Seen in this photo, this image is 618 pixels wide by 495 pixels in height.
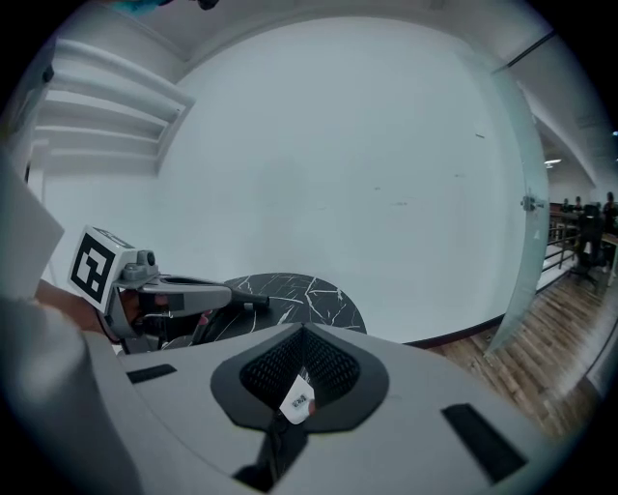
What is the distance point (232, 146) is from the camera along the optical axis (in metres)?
0.63

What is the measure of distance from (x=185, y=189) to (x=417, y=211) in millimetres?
1315

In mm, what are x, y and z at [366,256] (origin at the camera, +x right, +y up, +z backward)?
(271, -35, -674)

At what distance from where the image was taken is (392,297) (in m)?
0.70

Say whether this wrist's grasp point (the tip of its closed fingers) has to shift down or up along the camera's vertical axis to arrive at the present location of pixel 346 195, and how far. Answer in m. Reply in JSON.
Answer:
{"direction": "up", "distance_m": 0.296}

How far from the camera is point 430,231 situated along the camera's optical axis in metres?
0.59

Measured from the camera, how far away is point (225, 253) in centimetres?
77.9

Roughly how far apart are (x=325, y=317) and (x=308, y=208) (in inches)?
19.00

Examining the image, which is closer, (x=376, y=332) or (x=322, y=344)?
(x=322, y=344)

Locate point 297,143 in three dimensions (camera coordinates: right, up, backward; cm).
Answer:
(-5.7, 50.0, -60.0)

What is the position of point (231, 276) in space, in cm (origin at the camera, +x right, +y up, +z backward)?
(-47.2, -16.0, -80.5)

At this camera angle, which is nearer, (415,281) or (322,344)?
(322,344)

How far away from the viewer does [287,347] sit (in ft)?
0.27

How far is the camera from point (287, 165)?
2.075 ft

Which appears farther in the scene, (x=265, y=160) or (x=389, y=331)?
(x=389, y=331)

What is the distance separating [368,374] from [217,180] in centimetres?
94.2

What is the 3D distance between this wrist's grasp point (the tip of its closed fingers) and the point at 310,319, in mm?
286

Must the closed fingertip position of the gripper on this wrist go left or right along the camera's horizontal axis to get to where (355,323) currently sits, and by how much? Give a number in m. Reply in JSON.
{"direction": "right", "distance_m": 0.118}

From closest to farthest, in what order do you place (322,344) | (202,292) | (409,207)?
1. (322,344)
2. (202,292)
3. (409,207)

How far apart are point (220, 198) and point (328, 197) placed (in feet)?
1.92

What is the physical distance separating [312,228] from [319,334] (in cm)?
61.4

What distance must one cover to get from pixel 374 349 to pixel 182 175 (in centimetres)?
118.3

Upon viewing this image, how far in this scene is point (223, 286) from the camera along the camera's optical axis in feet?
0.52

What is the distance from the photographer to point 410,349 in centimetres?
5.7

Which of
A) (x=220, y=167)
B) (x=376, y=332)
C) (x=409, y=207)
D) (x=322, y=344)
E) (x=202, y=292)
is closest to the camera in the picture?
(x=322, y=344)

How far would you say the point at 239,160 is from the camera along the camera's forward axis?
64.9 centimetres

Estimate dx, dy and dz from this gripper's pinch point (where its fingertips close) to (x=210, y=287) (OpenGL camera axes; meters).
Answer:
(-0.105, 0.010, -0.037)
